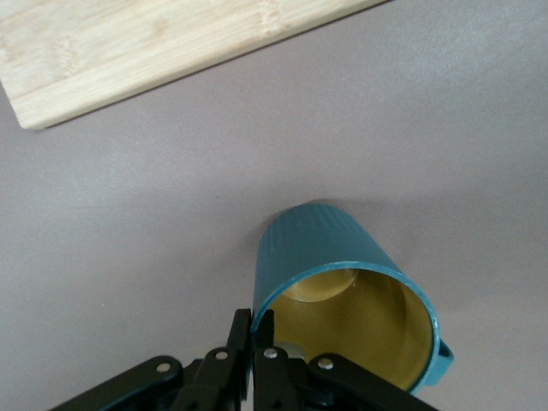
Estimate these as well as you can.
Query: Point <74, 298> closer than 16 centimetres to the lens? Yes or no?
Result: no
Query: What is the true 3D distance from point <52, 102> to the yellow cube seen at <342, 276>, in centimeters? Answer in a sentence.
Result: I can't find the yellow cube in this picture.
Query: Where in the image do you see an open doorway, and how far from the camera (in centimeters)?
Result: I don't see the open doorway anywhere in the frame.
